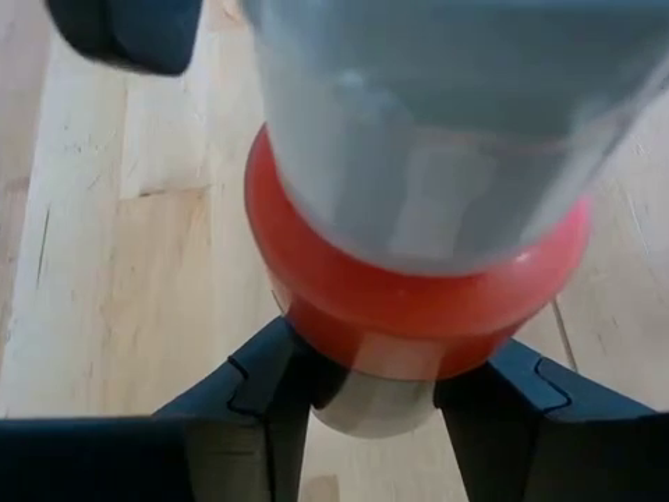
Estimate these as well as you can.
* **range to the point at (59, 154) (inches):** 9
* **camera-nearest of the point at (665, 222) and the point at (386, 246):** point at (386, 246)
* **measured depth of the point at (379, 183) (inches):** 2
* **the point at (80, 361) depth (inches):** 7
